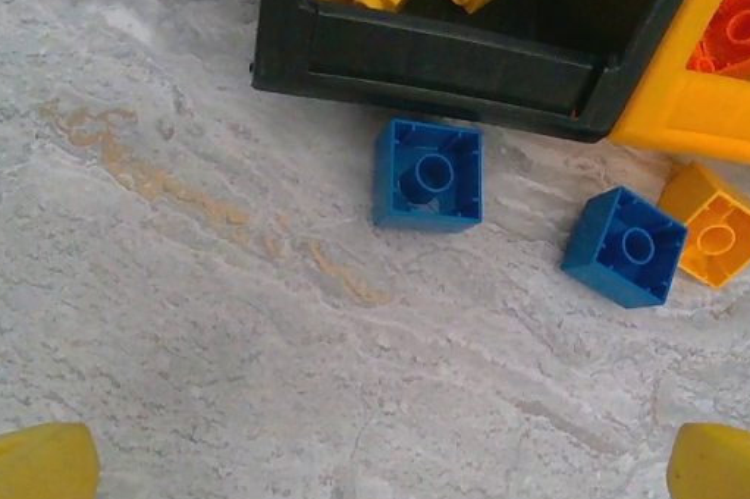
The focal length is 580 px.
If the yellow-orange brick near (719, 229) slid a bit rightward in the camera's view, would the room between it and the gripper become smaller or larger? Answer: larger
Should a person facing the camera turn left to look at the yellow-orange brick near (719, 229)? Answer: yes
